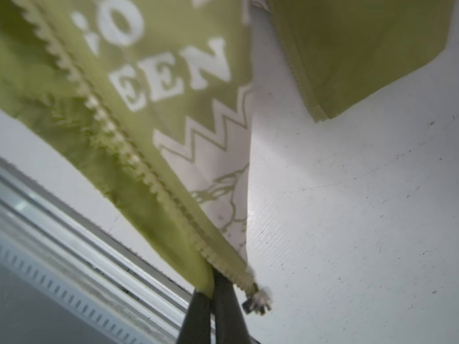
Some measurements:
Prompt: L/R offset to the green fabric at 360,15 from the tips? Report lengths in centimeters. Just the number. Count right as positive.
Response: +11.7

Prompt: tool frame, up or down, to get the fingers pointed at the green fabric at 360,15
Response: up

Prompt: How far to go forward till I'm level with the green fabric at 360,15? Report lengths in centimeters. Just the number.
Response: 12.1

